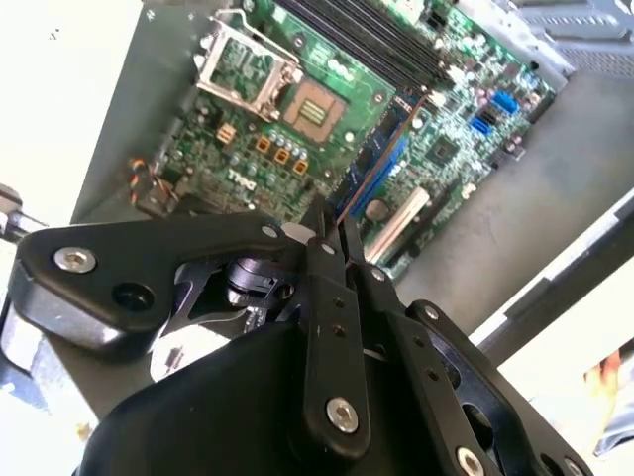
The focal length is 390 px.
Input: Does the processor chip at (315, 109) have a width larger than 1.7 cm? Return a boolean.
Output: true
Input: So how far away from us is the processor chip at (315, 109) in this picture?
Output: 32 cm
